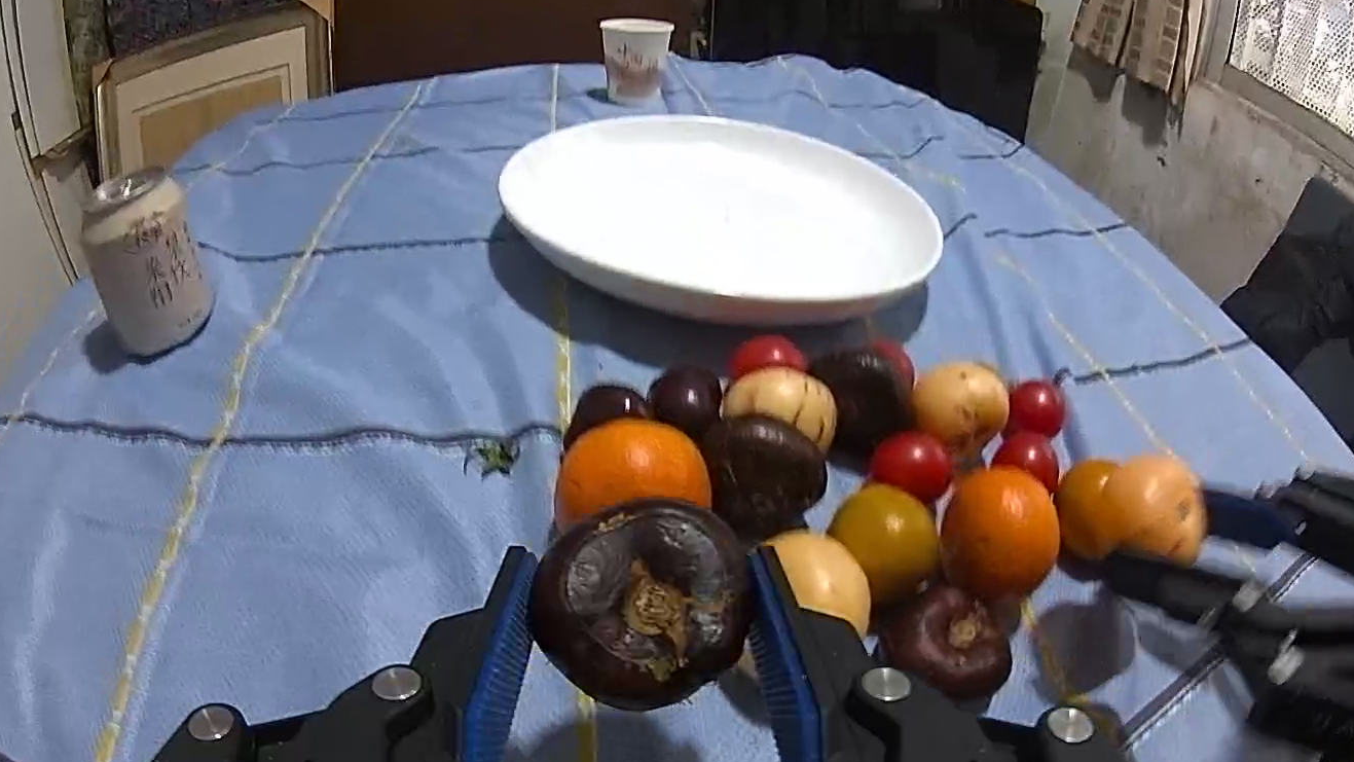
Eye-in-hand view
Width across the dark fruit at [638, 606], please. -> 0.039 m
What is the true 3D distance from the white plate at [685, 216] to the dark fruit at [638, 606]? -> 0.309 m
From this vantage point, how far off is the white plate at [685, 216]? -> 0.371 m
